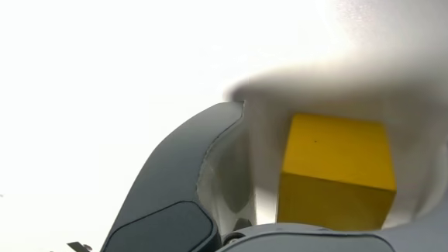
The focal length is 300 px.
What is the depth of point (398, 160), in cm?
14.1
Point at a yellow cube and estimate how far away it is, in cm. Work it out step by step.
Position in the image: (336, 186)
Edge pixels: (283, 167), (394, 180)
Span in pixels = √((394 - 283)² + (180 - 167)²) = 112 px
Physical span ≈ 3.9 cm
Depth = focal length · physical span / span in pixels = 300 · 3.9 / 112 = 10.4 cm
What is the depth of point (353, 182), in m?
0.106
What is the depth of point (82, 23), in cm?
14.2
